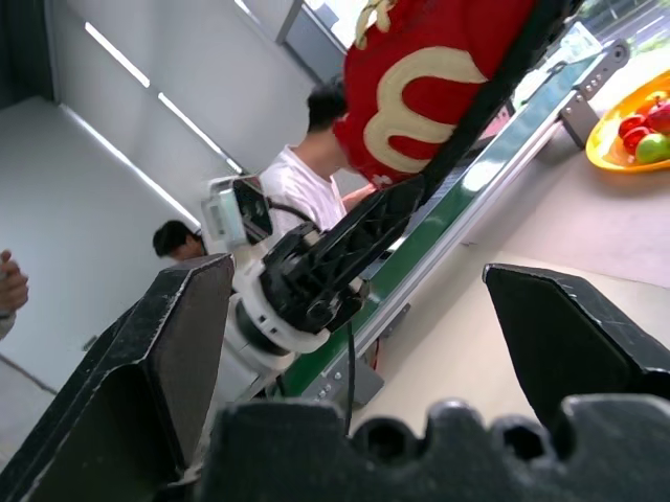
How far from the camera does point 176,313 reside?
6.7 cm

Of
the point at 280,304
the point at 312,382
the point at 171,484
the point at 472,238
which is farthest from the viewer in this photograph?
the point at 472,238

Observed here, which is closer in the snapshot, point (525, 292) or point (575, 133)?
point (525, 292)

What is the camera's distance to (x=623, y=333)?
0.06 metres

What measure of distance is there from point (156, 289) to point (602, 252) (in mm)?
435

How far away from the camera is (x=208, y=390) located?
81mm

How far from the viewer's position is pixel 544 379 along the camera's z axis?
0.261 ft

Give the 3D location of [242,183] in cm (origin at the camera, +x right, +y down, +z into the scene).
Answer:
(-5.5, -4.3, 26.2)

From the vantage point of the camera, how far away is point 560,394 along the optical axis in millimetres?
74

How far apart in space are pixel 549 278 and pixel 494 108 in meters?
0.11

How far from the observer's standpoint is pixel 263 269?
0.24m

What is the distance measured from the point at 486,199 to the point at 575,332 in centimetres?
49.7

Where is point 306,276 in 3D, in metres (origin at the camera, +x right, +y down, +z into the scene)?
(-0.013, 0.014, 0.223)

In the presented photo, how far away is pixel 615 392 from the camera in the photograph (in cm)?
6.2

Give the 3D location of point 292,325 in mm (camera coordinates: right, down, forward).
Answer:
(-21, 42, 237)

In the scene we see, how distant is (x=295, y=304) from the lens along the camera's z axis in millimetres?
229

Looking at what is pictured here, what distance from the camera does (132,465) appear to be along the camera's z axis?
6.1cm

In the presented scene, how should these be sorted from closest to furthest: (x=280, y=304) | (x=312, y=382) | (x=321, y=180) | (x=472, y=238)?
(x=280, y=304), (x=312, y=382), (x=472, y=238), (x=321, y=180)

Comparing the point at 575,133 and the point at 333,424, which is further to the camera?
the point at 575,133

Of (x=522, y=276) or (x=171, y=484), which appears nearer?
(x=171, y=484)

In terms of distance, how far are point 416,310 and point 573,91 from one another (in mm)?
353

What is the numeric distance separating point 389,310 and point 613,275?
22.8 centimetres
